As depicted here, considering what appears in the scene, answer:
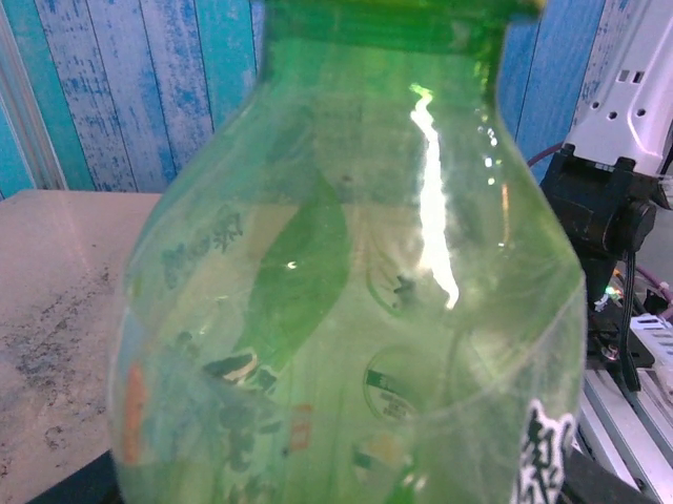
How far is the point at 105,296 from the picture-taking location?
426 mm

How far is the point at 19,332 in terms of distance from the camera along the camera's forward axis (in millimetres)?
377

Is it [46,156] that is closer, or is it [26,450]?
[26,450]

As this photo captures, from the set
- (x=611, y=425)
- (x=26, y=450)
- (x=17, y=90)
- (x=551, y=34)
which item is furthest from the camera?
(x=17, y=90)

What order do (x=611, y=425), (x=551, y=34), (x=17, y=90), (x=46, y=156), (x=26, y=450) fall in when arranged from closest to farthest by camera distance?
(x=26, y=450) < (x=611, y=425) < (x=551, y=34) < (x=17, y=90) < (x=46, y=156)

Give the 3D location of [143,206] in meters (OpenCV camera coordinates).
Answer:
(-0.299, -0.071, 0.626)

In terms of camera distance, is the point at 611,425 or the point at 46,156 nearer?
the point at 611,425

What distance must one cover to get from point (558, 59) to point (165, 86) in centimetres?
58.9

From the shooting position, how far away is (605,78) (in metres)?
0.324

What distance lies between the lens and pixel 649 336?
376mm

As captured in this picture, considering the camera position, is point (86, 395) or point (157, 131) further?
point (157, 131)

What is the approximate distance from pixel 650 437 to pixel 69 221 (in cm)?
69.4

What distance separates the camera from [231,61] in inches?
24.19

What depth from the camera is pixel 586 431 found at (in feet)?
0.971

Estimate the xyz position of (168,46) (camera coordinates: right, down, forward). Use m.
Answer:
(-0.256, -0.310, 0.612)

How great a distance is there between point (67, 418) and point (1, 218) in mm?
436

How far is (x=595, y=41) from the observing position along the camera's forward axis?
0.556m

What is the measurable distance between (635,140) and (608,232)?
0.239 ft

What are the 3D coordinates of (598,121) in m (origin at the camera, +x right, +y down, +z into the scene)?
(0.207, -0.104, 0.322)

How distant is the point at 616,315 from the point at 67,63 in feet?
2.675

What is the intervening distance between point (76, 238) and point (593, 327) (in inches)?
23.81

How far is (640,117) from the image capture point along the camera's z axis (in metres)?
0.303

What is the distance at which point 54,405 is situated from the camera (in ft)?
1.007
